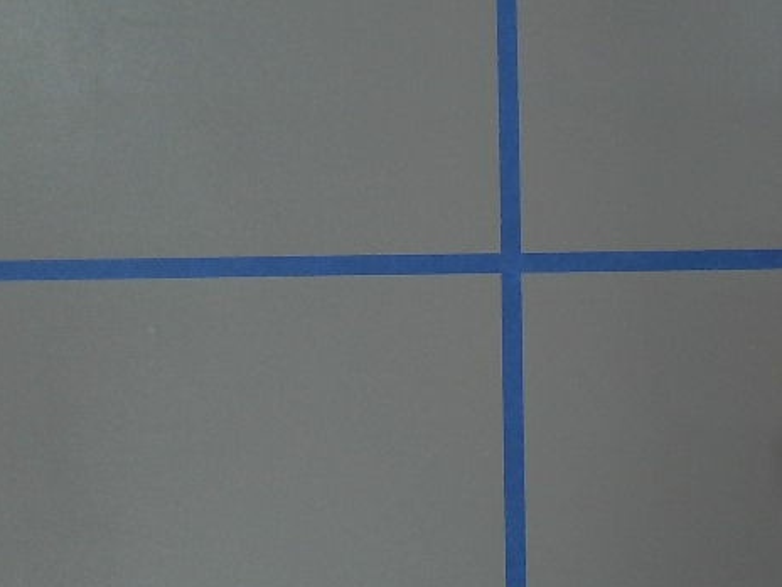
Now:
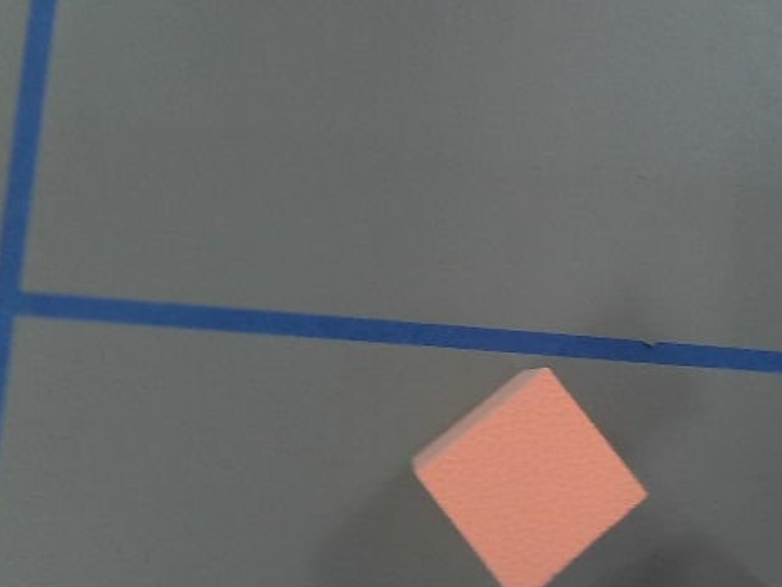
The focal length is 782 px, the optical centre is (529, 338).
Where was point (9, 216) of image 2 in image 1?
[505, 193]
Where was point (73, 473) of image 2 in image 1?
[579, 397]
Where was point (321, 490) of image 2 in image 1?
[776, 397]
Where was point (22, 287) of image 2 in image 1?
[523, 249]
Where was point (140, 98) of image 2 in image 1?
[594, 83]
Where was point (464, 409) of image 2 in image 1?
out of view
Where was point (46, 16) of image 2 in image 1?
[512, 24]
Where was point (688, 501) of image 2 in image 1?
out of view
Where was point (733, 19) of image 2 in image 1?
out of view
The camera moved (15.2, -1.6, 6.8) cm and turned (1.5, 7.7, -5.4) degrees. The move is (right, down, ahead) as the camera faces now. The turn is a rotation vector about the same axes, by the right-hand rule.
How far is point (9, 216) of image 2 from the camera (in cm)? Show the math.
Match in image 1: (505, 193)
Lens distortion: small
With the camera's turn undone = (505, 193) rotated by (-1.5, -7.7, 5.4) degrees = (412, 206)
Shift in x = 412 - 9 = 403 px
Pixels from centre = 412 - 529 = -117 px
Depth = (focal length · move right - pixels from centre · move ahead) / shift = (782 · 15.2 - (-117) · 6.8) / 403 = (11886.4 - (-795.6)) / 403 = 12682 / 403 = 31.5 cm
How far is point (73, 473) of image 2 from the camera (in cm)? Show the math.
Match in image 1: (579, 397)
Lens distortion: small
With the camera's turn undone = (579, 397) rotated by (-1.5, -7.7, 5.4) degrees = (467, 417)
Shift in x = 467 - 73 = 394 px
Pixels from centre = 467 - 529 = -62 px
Depth = (focal length · move right - pixels from centre · move ahead) / shift = (782 · 15.2 - (-62) · 6.8) / 394 = (11886.4 - (-421.6)) / 394 = 12308 / 394 = 31.2 cm
